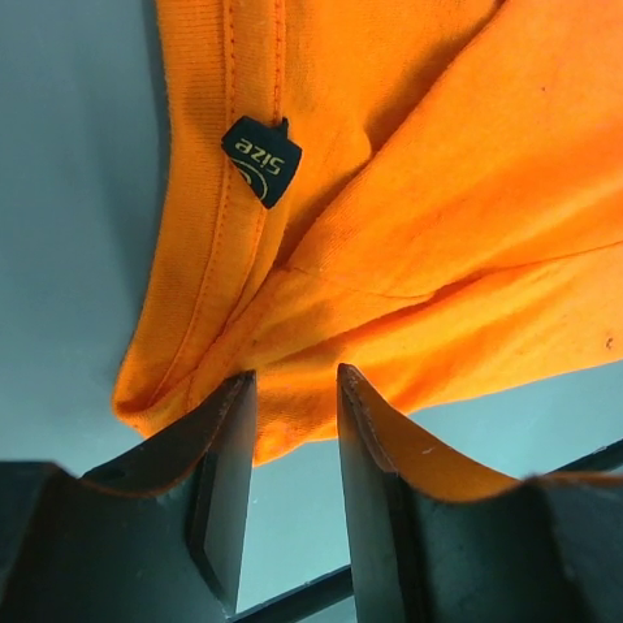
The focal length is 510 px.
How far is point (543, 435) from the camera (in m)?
0.292
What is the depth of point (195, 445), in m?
0.087
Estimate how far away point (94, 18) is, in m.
0.087
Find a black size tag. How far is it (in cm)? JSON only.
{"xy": [259, 159], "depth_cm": 10.1}
